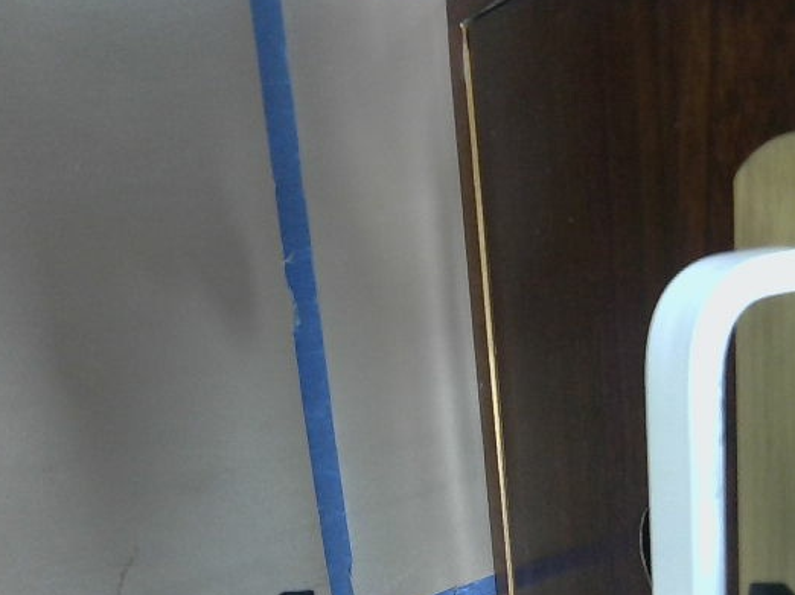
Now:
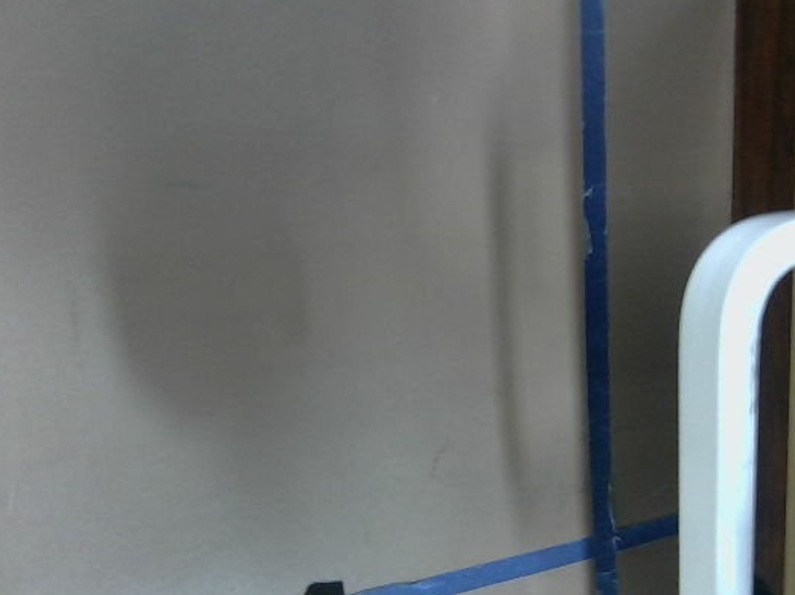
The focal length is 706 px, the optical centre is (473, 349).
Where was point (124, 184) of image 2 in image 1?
out of view
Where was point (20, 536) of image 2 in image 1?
out of view
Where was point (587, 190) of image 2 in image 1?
[287, 256]
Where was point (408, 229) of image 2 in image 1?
[57, 313]
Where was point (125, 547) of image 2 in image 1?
out of view
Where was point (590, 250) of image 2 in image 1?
[298, 321]
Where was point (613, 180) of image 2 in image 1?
[319, 243]
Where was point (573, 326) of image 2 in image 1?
[286, 406]
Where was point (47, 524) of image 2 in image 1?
out of view
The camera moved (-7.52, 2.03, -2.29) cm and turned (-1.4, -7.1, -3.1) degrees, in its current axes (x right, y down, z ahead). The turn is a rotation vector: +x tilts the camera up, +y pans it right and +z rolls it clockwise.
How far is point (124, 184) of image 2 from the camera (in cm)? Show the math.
In image 1: out of view, so can't triangulate
Depth by eye ≈ 21.8 cm
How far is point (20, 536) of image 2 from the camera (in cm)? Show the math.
In image 1: out of view, so can't triangulate
Depth by eye ≈ 22.5 cm
